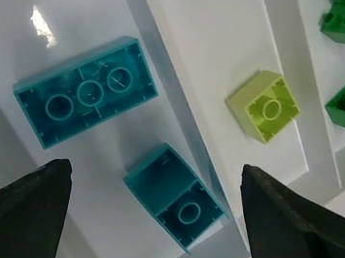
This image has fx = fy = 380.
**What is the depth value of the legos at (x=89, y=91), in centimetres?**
18.6 centimetres

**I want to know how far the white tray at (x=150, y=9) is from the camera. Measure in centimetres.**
19.6 centimetres

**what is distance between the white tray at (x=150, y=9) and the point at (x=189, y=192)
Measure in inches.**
3.9 inches

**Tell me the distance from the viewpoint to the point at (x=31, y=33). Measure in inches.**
7.4 inches

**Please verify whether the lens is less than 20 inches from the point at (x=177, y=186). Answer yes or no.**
Yes

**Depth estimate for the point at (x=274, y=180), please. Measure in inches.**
4.8 inches

